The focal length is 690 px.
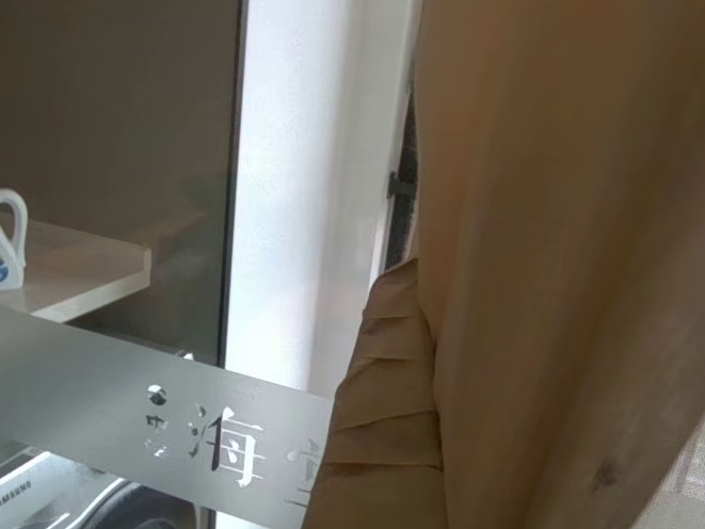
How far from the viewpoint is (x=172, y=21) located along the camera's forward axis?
1202mm

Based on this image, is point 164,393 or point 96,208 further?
point 96,208

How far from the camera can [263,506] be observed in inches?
11.61

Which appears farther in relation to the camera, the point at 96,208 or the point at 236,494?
the point at 96,208

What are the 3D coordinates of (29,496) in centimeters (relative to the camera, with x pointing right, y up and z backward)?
(-42.8, -31.0, -90.0)

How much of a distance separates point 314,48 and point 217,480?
1.275 metres

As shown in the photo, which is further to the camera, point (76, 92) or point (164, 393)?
point (76, 92)

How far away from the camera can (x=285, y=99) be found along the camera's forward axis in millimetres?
1376

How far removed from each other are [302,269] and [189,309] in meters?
0.388

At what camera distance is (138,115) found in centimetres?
125.7

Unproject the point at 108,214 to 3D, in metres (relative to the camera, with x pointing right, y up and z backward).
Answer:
(-0.457, 0.089, -1.314)

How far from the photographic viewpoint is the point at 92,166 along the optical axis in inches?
51.20

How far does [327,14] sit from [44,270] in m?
0.778

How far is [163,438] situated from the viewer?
1.016ft

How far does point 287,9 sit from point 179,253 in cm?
50.0

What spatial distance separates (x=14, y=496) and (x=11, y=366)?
656mm

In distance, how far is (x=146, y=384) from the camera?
12.40 inches

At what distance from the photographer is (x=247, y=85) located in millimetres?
1236

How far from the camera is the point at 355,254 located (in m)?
1.796

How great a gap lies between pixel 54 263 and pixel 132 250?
0.454 feet

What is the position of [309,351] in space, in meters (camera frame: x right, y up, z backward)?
(-0.110, -0.237, -1.813)
